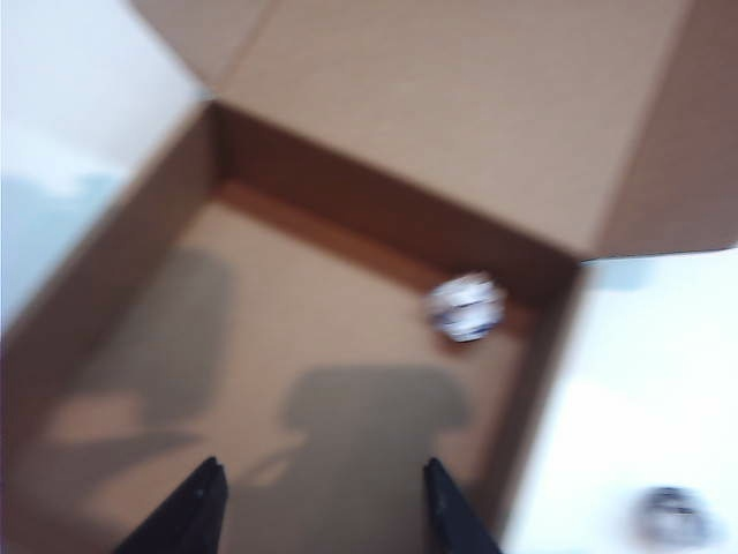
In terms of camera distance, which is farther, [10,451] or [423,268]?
[423,268]

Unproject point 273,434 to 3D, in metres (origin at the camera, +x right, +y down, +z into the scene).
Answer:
(-0.048, 0.075, 0.248)

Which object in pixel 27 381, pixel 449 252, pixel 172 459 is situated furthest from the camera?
pixel 449 252

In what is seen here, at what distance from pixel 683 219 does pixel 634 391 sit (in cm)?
10.1

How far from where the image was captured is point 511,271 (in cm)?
26.4

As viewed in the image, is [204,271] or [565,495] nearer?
[565,495]

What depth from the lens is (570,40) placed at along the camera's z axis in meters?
0.262

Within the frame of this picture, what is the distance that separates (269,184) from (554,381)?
180 mm

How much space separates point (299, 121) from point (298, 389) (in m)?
0.129

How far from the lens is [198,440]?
245 millimetres

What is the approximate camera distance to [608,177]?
242mm

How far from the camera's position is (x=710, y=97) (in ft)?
0.768

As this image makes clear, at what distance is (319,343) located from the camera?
26.8cm

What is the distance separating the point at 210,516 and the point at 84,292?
17.4 centimetres

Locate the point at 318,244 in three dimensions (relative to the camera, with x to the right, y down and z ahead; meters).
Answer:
(-0.032, -0.017, 0.290)

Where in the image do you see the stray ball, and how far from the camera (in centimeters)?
(670, 509), 24.1 centimeters

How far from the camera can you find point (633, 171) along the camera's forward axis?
0.240m

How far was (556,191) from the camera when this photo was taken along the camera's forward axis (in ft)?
0.786
